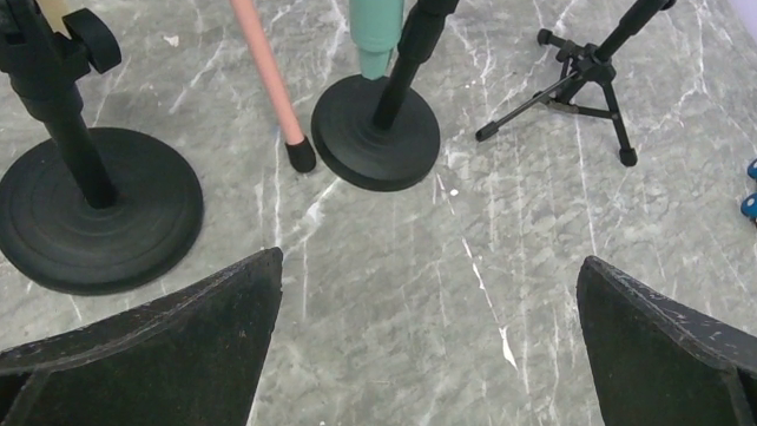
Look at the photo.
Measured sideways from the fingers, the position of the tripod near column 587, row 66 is 12.7cm right.
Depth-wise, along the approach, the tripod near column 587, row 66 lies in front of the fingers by 30.1cm.
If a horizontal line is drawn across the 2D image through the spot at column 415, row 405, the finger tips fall above it.
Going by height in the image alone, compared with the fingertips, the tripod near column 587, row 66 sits higher.
